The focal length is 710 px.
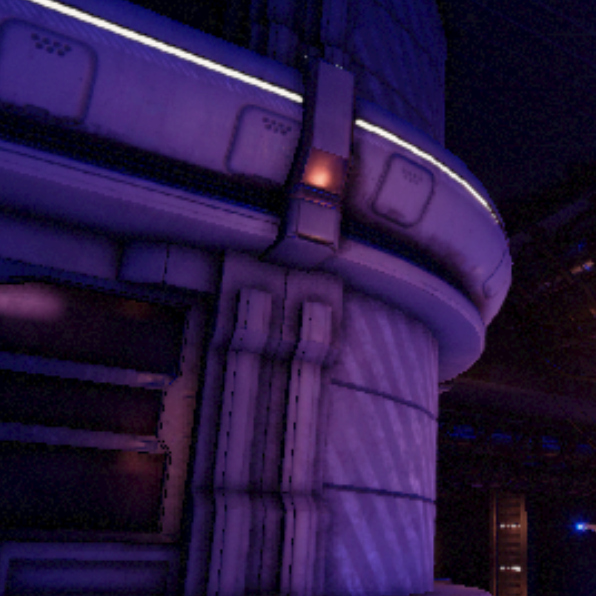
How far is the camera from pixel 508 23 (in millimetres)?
10400

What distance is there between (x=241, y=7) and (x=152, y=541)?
213 inches

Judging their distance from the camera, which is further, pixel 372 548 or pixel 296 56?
pixel 296 56

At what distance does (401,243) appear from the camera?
725 centimetres

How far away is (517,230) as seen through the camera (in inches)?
632

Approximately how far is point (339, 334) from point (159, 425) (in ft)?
5.84

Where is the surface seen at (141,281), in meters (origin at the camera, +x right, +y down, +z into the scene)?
(-1.27, -0.12, 6.59)

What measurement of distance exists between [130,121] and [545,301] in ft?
44.3

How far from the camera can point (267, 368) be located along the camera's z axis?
22.0 feet

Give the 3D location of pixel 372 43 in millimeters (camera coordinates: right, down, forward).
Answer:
(934, -2951, 8474)

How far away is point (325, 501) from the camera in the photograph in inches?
260

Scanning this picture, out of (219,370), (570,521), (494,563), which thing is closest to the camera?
(219,370)

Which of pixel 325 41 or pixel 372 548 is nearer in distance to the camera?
pixel 372 548

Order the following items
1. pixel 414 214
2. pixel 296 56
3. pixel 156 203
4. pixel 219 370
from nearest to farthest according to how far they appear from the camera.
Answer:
pixel 156 203
pixel 219 370
pixel 414 214
pixel 296 56

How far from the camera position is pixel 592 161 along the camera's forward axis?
1346 centimetres

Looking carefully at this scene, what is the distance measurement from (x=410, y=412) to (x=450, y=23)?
6.17 meters

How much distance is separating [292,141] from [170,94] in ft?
3.36

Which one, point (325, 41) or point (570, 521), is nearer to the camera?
point (325, 41)

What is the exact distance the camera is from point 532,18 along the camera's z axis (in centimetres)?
1022

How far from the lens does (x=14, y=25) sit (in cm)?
569

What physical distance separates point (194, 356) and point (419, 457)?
274 cm

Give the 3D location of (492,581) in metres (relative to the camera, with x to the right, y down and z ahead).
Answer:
(8.21, 11.99, 28.38)

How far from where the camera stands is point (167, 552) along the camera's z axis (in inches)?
236
